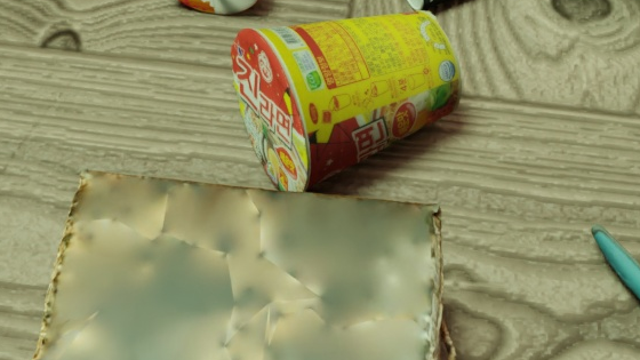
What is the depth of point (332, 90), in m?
0.564
